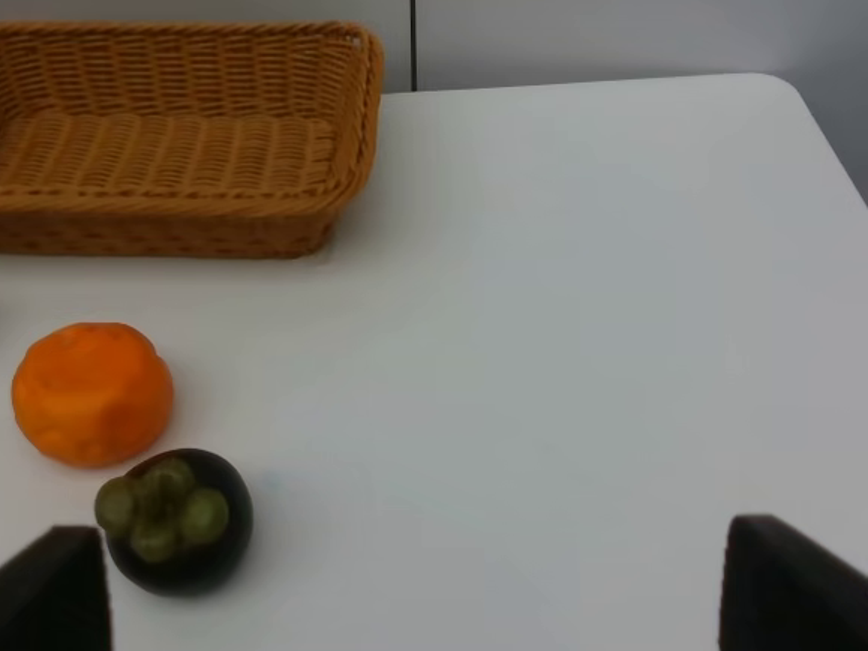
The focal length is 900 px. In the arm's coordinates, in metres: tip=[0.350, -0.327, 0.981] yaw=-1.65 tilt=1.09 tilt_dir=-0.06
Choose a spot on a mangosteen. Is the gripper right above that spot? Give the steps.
Mangosteen: at (176, 519)
Spot straight below the gripper: below the image
Offset right in the image ~ -0.100 m
Offset up in the image ~ 0.131 m
Image right, in the arm's axes = (cos(yaw), sin(yaw)) = (cos(-1.65), sin(-1.65)) = (-0.079, -0.997)
Image up, in the arm's axes = (-sin(yaw), cos(yaw)) = (0.997, -0.079)
Move = offset right * image right + offset up * image up = -0.100 * (-0.079, -0.997) + 0.131 * (0.997, -0.079) = (0.139, 0.089) m
New position = tip + move = (0.350, -0.327) + (0.139, 0.089) = (0.489, -0.238) m
Length of the move = sqrt(0.139**2 + 0.089**2) = 0.165 m
Lined up (within 0.02 m)? 0.165 >= 0.02, so no
